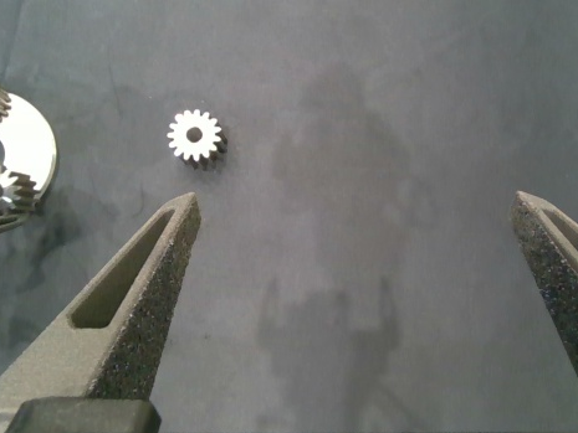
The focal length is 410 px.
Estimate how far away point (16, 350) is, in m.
0.38
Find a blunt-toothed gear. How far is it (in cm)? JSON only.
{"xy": [6, 187], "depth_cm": 34.6}
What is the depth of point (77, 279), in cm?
38.4
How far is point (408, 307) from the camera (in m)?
0.39
